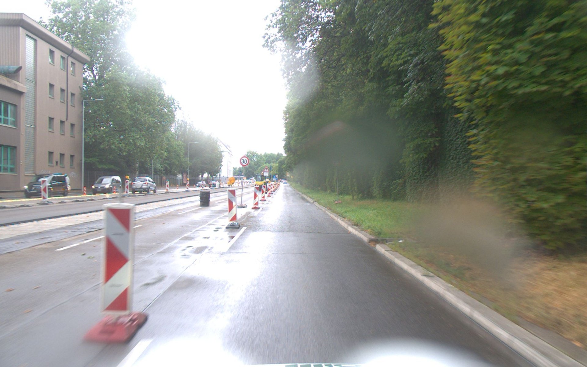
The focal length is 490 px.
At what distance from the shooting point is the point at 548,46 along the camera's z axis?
691 cm

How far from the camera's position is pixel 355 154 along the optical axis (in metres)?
33.5

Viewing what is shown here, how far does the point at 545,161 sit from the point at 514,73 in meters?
1.34

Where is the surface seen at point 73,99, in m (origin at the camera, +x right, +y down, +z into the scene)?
(-28.13, -9.71, 61.82)

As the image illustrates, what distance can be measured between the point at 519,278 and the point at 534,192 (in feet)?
4.35

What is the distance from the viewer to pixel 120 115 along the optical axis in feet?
215

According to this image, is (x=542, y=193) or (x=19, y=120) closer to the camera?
(x=542, y=193)

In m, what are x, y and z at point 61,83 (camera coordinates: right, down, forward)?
(-27.75, -10.77, 57.83)

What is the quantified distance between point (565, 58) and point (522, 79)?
0.67m

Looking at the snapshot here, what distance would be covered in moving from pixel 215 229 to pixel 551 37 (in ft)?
38.4

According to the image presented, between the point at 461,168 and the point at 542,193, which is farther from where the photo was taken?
the point at 461,168

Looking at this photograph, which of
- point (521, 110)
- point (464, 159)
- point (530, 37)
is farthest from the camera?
point (464, 159)

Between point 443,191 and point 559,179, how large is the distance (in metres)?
13.9

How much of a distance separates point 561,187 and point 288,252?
5489mm

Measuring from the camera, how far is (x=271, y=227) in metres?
16.7

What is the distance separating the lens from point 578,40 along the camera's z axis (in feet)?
22.1

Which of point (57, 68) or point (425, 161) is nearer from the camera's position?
point (425, 161)

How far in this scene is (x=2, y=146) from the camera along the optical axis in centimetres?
4624

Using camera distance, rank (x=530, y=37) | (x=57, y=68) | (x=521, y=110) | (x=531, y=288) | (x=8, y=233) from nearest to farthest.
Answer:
(x=531, y=288) → (x=530, y=37) → (x=521, y=110) → (x=8, y=233) → (x=57, y=68)

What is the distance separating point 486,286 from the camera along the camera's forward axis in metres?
6.68

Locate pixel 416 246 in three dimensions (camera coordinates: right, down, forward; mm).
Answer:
(2460, 1316, 10291)

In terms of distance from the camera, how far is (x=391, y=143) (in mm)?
28493

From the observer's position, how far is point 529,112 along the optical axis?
24.6 ft
